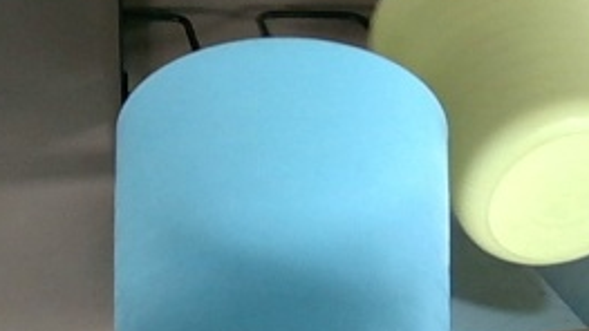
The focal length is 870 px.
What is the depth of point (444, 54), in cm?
25.4
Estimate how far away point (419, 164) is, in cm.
16.5
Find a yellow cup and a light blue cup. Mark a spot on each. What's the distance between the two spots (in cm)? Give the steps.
Yellow cup: at (491, 16), depth ≈ 25.4 cm
Light blue cup: at (281, 164), depth ≈ 15.2 cm
Offset in the image plane ≈ 6.5 cm
Depth offset = 25.4 - 15.2 = 10.2 cm
Straight-line distance = √(offset in the image plane² + depth offset²) = √(6.5² + 10.2²) = 12.1 cm
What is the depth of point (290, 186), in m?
0.15
